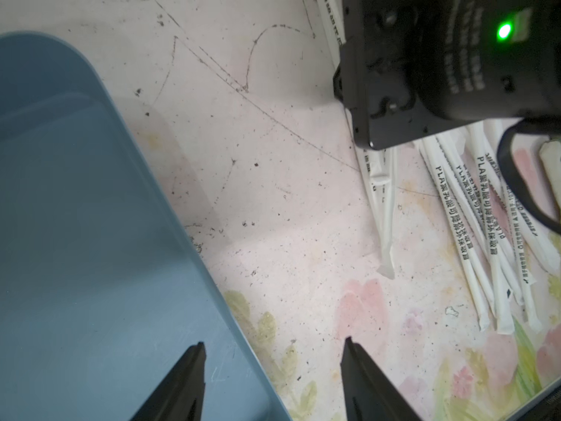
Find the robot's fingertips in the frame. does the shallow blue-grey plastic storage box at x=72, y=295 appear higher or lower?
The shallow blue-grey plastic storage box at x=72, y=295 is higher in the frame.
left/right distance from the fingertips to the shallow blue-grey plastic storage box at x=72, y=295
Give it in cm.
12 cm to the left, approximately.
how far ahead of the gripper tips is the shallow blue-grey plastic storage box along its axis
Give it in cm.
Looks like 5 cm.
